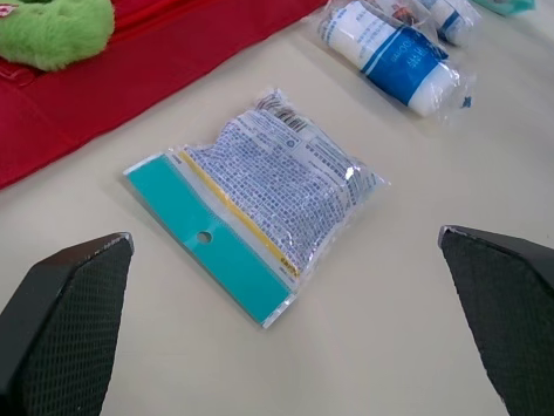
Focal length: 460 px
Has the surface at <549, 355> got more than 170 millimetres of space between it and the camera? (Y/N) N
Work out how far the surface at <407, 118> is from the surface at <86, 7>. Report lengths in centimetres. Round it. approx. 17 centimetres
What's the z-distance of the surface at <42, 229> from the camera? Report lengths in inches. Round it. approx. 6 inches
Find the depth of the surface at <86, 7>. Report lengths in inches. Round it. approx. 7 inches
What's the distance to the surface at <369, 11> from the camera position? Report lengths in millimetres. approx. 282 millimetres
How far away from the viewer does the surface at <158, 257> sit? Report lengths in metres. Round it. approx. 0.16 metres
